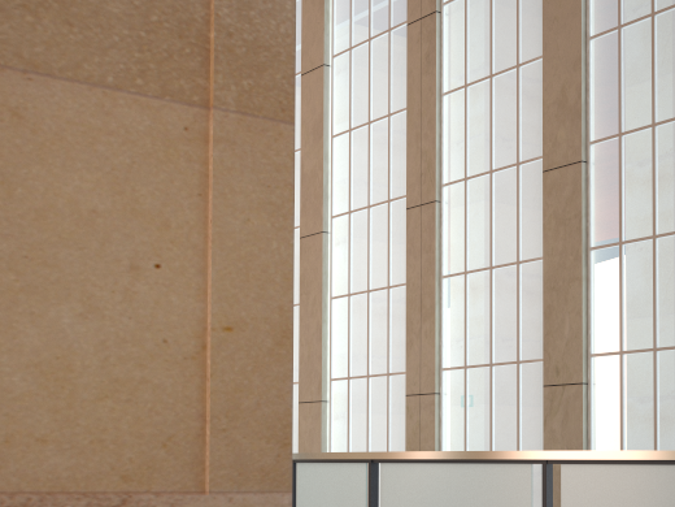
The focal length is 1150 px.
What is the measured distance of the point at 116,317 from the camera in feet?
19.0

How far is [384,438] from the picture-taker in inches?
867

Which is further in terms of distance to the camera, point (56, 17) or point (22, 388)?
point (56, 17)

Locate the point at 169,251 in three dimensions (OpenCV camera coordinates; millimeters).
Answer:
(-883, -13, 6049)

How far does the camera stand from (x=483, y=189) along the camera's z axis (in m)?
20.8

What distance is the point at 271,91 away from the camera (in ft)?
21.6

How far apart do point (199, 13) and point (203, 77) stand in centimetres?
34

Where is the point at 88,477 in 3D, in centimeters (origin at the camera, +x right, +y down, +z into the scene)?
(-123, 111, 556)

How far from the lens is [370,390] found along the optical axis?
887 inches

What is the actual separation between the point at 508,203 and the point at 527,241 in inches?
33.0

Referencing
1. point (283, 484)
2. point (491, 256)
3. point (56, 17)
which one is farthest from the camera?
point (491, 256)

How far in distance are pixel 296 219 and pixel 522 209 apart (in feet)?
21.4

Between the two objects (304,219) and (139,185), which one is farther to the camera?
(304,219)

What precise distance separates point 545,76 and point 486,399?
5.43 metres

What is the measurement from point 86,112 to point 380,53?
18.1 metres

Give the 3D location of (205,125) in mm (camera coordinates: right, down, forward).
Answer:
(-715, -685, 6310)

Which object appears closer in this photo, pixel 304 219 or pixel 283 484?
pixel 283 484

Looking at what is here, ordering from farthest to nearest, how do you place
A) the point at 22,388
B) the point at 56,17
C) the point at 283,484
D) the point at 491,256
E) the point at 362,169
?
the point at 362,169 → the point at 491,256 → the point at 283,484 → the point at 56,17 → the point at 22,388

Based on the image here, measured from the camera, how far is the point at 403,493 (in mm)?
12140

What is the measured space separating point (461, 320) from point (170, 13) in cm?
1507

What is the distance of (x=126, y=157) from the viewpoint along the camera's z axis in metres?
5.98

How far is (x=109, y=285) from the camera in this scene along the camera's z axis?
5798 mm

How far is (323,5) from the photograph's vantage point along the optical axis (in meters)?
25.0
